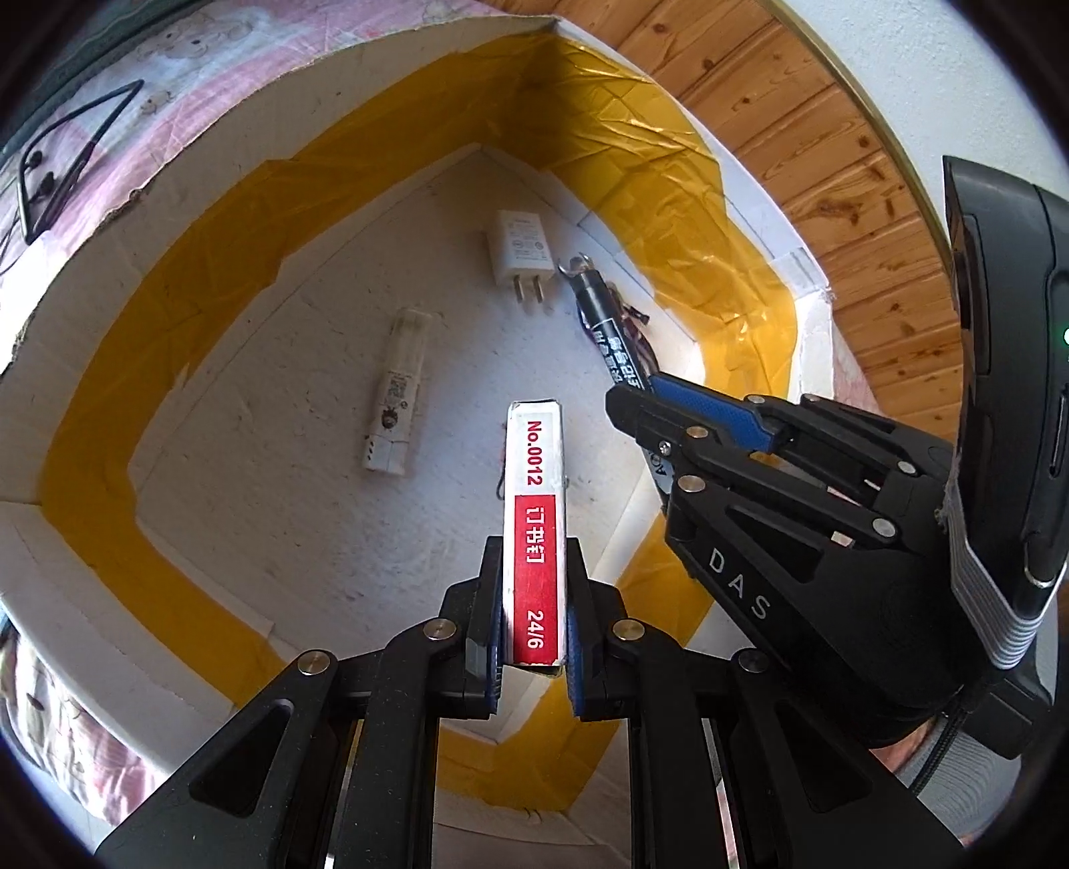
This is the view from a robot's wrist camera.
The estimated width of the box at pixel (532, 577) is 1.4 cm.
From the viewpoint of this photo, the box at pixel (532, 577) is 9.1 cm away.
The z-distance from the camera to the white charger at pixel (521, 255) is 20.8 cm.
